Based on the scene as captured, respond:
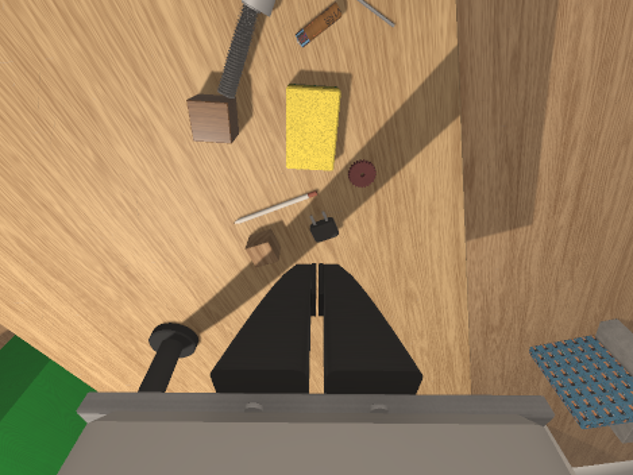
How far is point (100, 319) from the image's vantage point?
561 mm

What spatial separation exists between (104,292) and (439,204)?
58.5cm

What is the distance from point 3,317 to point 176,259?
15.17 inches

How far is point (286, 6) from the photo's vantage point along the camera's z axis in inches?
11.86

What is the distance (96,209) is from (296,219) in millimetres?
291

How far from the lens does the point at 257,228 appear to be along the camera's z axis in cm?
45.1

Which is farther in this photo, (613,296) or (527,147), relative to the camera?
(613,296)

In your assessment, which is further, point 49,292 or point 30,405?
point 30,405

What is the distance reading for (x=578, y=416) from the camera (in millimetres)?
1571

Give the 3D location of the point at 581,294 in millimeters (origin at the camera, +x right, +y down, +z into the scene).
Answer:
(1522, 331, 1662)

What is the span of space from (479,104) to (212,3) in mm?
1098

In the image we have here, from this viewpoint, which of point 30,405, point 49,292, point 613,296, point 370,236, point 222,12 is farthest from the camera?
point 613,296

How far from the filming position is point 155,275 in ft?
1.647

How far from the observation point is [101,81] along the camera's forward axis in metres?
0.338

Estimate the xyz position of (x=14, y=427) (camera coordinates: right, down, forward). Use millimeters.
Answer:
(-1137, 715, 1101)

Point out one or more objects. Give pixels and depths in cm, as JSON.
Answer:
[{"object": "pen", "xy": [277, 207], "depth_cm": 42.3}, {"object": "charger", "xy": [323, 228], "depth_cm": 42.9}, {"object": "battery", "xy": [319, 24], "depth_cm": 29.9}, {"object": "bolt", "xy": [239, 47], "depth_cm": 29.8}, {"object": "sponge", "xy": [312, 126], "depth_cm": 34.1}, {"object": "block", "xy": [213, 118], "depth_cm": 32.0}]

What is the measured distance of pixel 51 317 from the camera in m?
0.557

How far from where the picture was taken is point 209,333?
59.0cm
